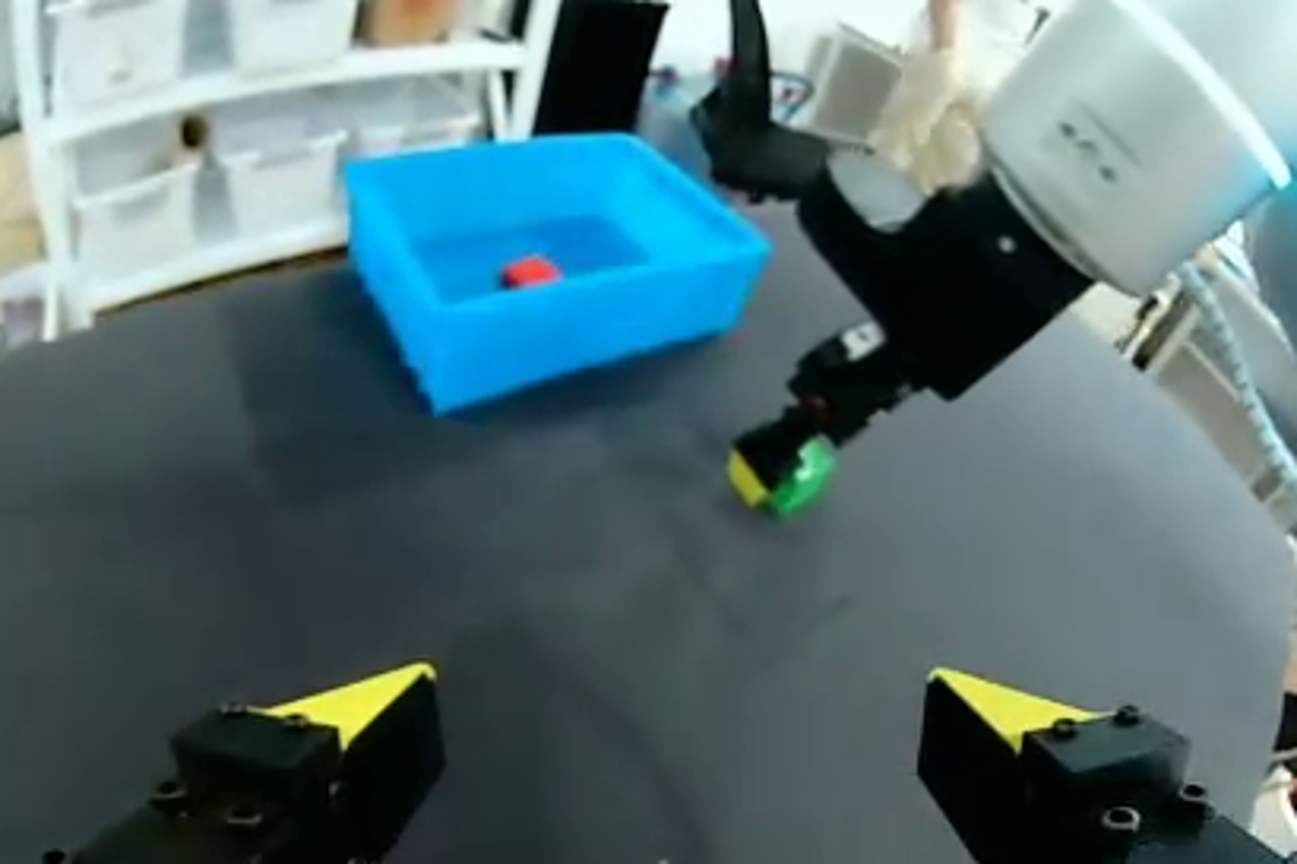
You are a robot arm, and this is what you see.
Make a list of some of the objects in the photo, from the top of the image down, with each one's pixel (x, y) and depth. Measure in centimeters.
1. white metal shelf: [204, 90], 88.6 cm
2. clear plastic storage box: [390, 118], 138.0 cm
3. clear plastic storage box: [286, 175], 117.7 cm
4. clear plastic storage box: [143, 223], 100.7 cm
5. white metal shelf: [229, 254], 119.1 cm
6. blue plastic bin: [650, 257], 49.4 cm
7. red block: [533, 270], 39.4 cm

